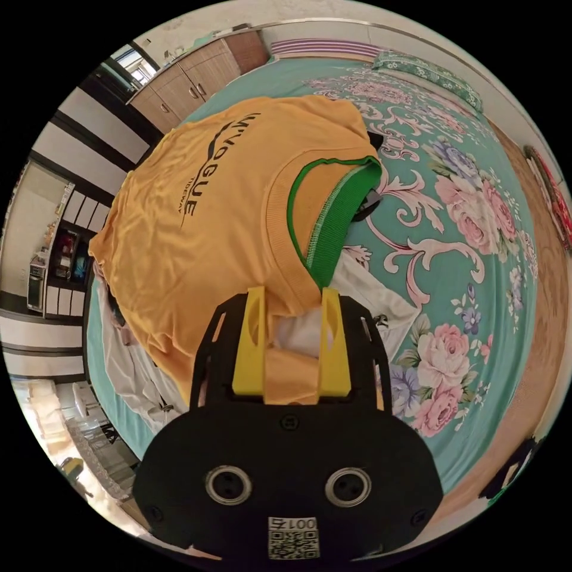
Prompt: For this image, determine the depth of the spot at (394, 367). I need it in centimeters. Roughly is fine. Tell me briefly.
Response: The depth of the spot at (394, 367) is 14 centimeters.

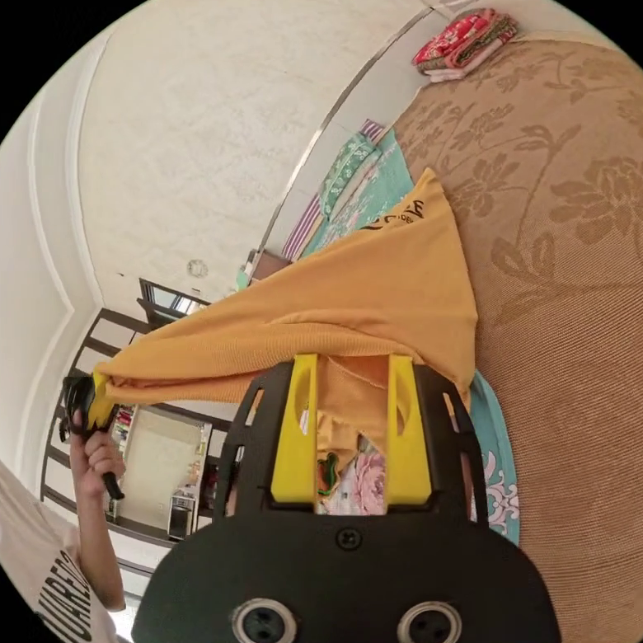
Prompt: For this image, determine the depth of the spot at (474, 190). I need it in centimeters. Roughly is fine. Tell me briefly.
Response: The depth of the spot at (474, 190) is 35 centimeters.

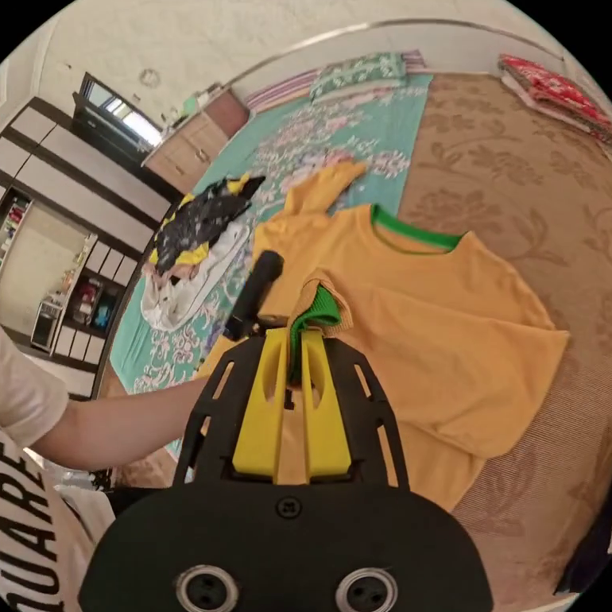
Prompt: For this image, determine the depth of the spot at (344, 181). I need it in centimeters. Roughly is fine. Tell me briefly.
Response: The depth of the spot at (344, 181) is 52 centimeters.

